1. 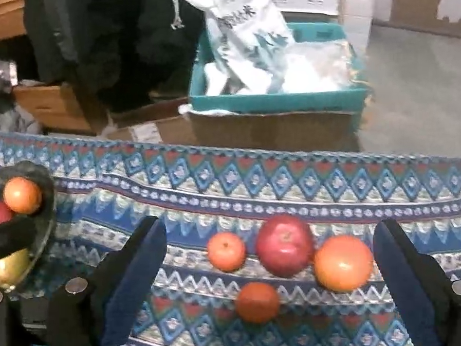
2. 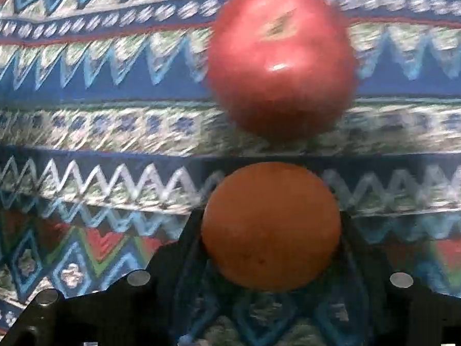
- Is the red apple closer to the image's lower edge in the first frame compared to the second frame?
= yes
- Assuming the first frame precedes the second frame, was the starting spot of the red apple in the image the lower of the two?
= yes
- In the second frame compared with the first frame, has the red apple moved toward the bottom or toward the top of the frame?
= toward the top
